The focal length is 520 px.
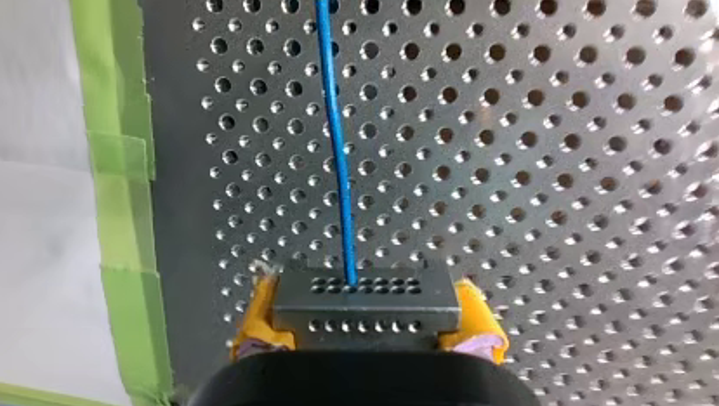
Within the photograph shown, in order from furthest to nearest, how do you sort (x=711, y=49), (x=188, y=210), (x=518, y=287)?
(x=188, y=210)
(x=518, y=287)
(x=711, y=49)

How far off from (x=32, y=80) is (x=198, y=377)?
0.717ft

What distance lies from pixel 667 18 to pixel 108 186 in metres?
0.31

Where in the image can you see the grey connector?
(363, 299)

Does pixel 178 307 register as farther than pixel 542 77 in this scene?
Yes

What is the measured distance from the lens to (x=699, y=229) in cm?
25.7

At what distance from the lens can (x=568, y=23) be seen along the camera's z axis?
0.778ft

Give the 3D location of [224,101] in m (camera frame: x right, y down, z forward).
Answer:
(-0.073, -0.055, 0.286)

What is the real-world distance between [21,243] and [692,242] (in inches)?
16.15

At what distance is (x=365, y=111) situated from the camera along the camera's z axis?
0.890 feet

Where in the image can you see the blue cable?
(337,143)

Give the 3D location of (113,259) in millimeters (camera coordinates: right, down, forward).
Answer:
(-162, 37, 345)

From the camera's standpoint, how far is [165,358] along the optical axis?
1.206 feet

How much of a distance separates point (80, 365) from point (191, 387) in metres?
0.09

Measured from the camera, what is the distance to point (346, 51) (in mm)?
262

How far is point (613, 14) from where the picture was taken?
232mm

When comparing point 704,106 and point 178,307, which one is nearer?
point 704,106

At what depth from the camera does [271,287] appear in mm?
139

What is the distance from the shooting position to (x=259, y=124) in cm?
29.0
